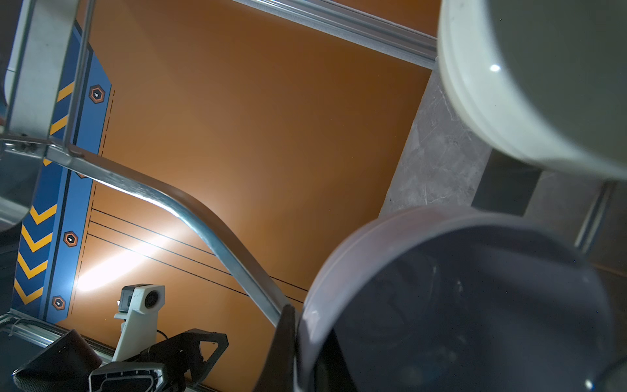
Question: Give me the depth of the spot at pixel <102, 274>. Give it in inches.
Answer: 24.9 inches

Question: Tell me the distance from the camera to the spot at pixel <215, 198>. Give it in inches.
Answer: 23.2 inches

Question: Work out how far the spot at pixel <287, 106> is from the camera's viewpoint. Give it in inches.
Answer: 21.7 inches

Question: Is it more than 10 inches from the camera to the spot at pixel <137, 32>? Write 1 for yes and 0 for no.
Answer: 1

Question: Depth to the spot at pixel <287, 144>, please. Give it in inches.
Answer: 22.1 inches

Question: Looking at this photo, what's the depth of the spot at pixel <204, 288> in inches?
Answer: 24.3 inches

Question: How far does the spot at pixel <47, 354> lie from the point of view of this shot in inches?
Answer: 10.2 inches

